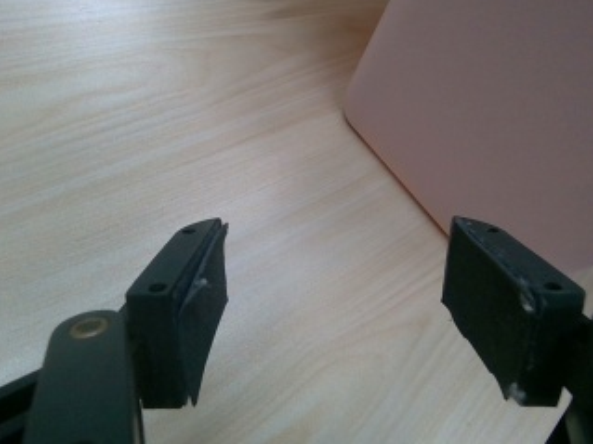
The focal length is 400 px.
Tell me how far it is between the surface at x=350, y=56 and the surface at x=350, y=203.
A) 232 mm B) 112 mm
Answer:
B) 112 mm
Looking at this photo, what's the depth of the surface at x=315, y=78?
A) 231 mm B) 743 mm C) 415 mm D) 1332 mm
Answer:
A) 231 mm
Can you measure the surface at x=170, y=283 to the surface at x=114, y=151?
A) 253 mm B) 120 mm C) 57 mm
Answer:
B) 120 mm
distance from camera to the surface at x=170, y=283?
A) 69 mm B) 124 mm
Answer:
A) 69 mm
Check whether the distance from the camera to the surface at x=350, y=203 is below 430 mm.
A) No B) Yes
Answer:
B) Yes
Looking at this photo, would you say the surface at x=357, y=274 is nearer to the camera than the surface at x=428, y=214?
A) No B) Yes
Answer:
B) Yes
Give me the depth of the surface at x=350, y=56.
A) 422 mm B) 253 mm
Answer:
B) 253 mm
Depth reading at the surface at x=114, y=151?
A) 168 mm B) 79 mm
Answer:
A) 168 mm
